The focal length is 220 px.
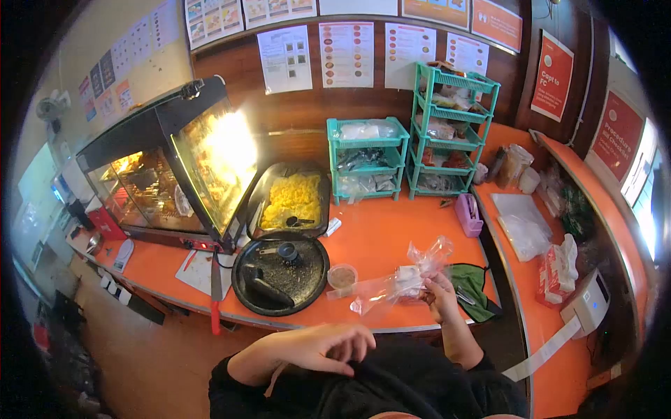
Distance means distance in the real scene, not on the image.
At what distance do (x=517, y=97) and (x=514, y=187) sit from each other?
1.549 ft

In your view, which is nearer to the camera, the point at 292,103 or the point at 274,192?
the point at 292,103

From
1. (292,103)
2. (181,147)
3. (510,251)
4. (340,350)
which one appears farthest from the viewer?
(292,103)

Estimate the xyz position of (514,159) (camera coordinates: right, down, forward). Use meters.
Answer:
(0.880, -0.288, 0.781)

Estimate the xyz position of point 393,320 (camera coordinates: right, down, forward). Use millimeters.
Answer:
(170, 324, 602)

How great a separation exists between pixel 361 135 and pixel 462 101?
421mm

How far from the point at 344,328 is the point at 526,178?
1.149 m

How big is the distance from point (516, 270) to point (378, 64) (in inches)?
38.68

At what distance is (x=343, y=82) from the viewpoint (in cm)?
77.4

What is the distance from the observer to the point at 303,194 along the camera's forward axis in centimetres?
97.2

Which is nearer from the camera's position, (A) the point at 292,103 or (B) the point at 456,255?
(B) the point at 456,255

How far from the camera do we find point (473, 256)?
2.398 feet

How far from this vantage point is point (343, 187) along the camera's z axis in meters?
0.936

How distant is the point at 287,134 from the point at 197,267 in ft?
2.456

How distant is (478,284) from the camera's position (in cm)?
64.0

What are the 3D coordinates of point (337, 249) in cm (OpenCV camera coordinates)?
(-0.9, 13.4, 87.2)

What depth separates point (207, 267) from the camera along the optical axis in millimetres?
741

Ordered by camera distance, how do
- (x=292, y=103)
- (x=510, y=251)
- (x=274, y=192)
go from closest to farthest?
(x=510, y=251) → (x=292, y=103) → (x=274, y=192)

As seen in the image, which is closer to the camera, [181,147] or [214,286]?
[181,147]

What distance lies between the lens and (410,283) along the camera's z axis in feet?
2.049

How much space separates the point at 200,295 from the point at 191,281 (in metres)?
0.099

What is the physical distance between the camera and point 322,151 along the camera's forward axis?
1067mm

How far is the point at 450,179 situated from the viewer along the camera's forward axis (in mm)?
955
